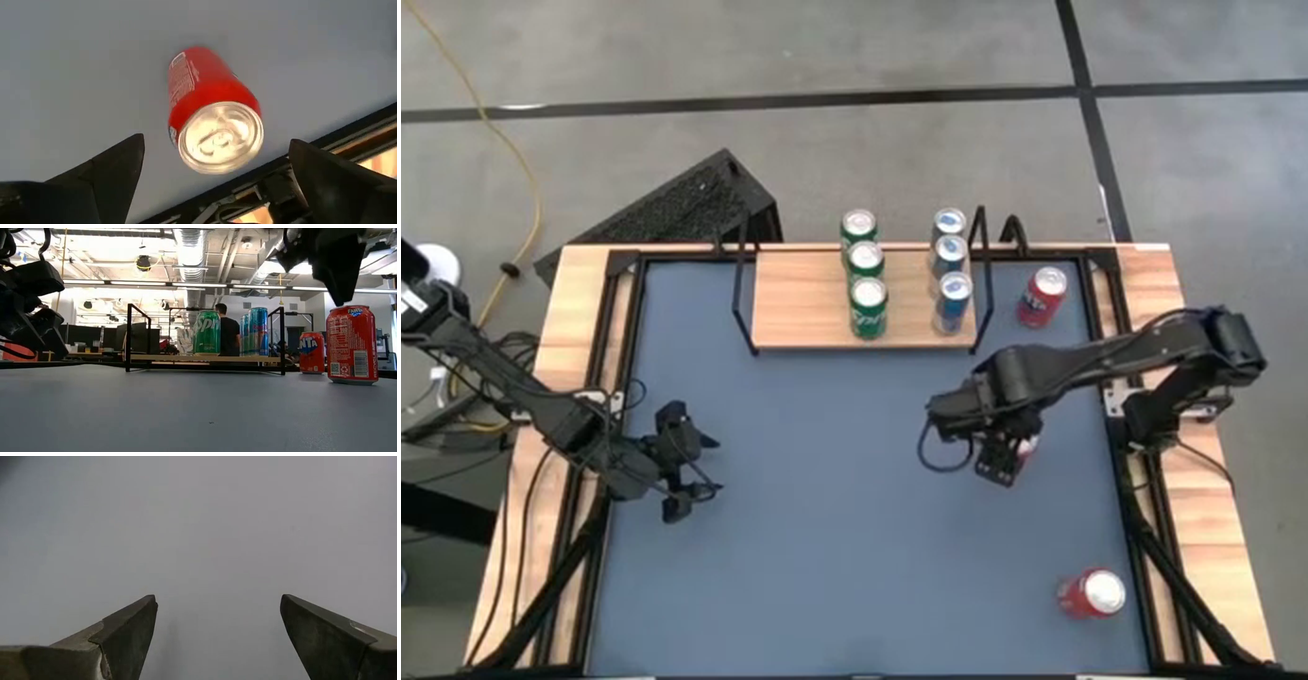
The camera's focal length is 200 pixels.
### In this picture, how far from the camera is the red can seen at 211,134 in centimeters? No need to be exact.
12 cm

